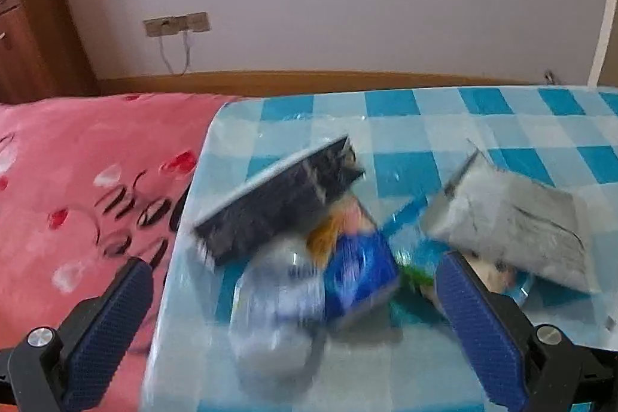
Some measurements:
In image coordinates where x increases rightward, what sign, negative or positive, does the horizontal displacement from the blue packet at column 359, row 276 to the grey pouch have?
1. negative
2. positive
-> 2.
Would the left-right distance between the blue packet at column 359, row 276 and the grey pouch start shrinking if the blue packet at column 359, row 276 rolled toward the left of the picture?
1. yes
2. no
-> 2.
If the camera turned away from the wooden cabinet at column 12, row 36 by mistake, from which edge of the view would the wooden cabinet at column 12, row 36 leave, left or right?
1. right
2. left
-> 2.
